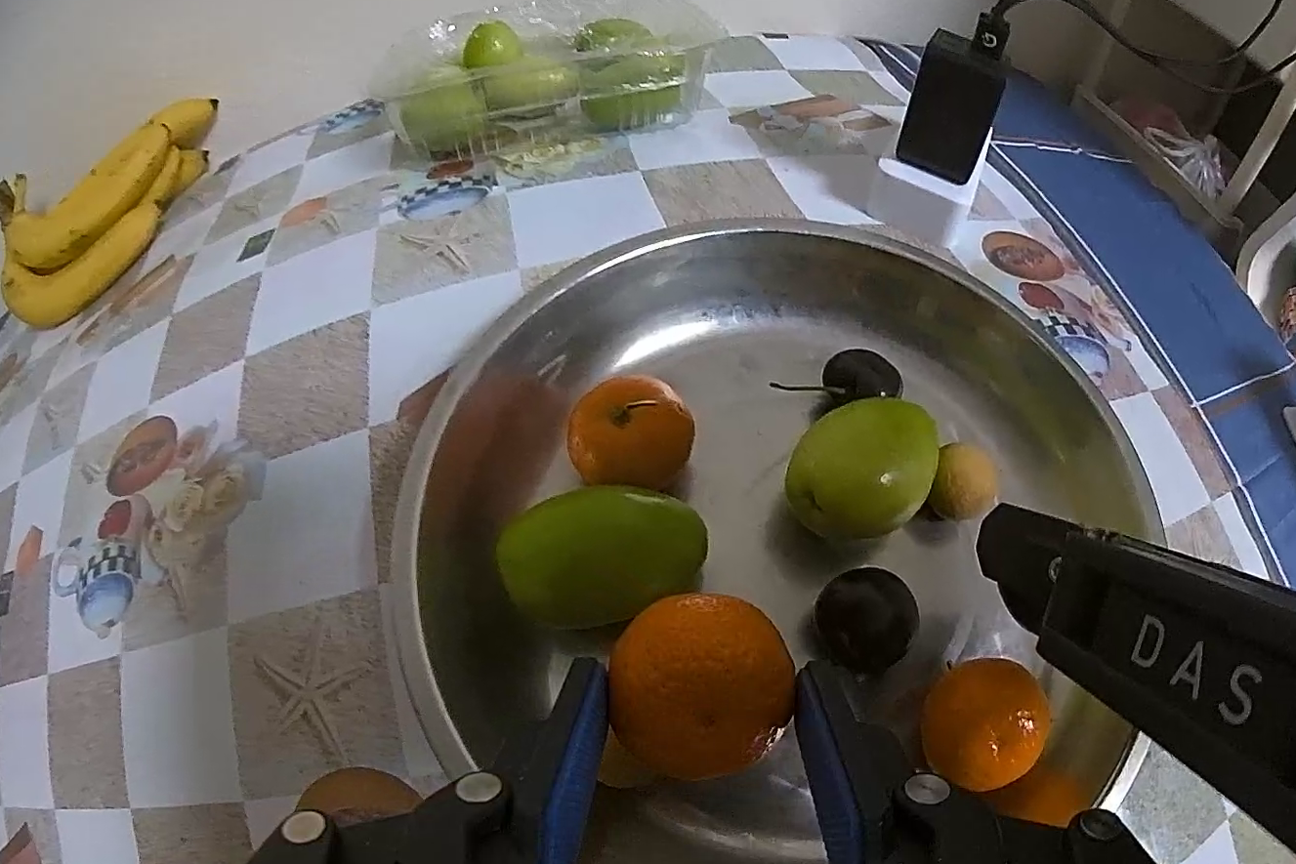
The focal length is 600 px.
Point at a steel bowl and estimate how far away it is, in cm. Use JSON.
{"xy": [743, 269], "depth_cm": 20.6}
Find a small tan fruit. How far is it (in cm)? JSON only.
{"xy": [965, 479], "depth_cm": 17.3}
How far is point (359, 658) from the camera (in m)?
0.16
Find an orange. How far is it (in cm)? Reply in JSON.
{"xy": [699, 684], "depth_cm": 10.9}
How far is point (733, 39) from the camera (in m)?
0.35
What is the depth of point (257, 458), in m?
0.19
